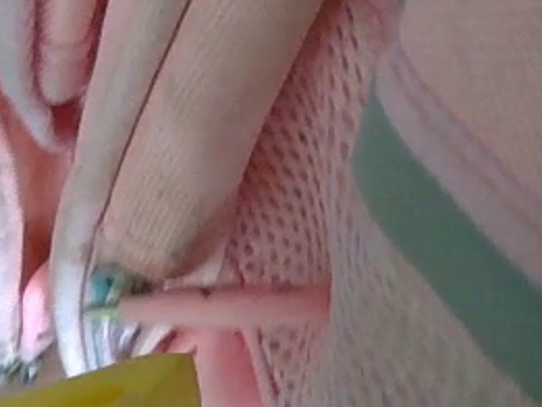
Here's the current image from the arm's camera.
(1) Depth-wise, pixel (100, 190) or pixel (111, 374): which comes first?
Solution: pixel (111, 374)
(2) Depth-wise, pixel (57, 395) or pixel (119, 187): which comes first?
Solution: pixel (57, 395)
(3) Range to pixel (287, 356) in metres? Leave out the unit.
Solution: 0.104
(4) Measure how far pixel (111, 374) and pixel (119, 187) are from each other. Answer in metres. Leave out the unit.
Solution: 0.028
